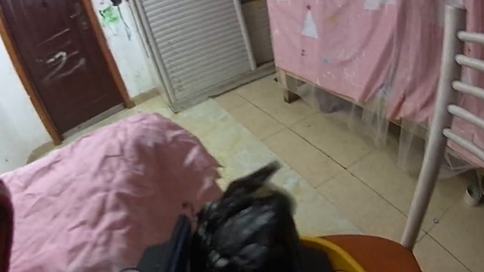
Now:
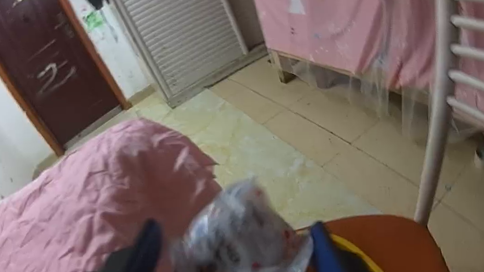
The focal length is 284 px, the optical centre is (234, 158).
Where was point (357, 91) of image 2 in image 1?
[358, 118]
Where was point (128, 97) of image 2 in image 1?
[132, 96]
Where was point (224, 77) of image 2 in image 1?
[230, 90]
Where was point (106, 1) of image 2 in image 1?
out of view
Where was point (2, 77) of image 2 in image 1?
[11, 57]
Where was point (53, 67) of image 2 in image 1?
[63, 55]
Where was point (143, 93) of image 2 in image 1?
[148, 94]
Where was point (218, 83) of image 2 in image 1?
[223, 95]
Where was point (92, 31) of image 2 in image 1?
[106, 26]
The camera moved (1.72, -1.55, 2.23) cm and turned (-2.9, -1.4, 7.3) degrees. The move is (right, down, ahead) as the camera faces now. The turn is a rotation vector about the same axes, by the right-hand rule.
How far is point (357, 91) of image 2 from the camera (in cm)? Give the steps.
In image 1: (358, 118)
Lens distortion: too large to triangulate
Depth ≈ 124.4 cm
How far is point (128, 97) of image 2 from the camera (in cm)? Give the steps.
In image 1: (132, 96)
Lens distortion: too large to triangulate
Depth ≈ 256.2 cm
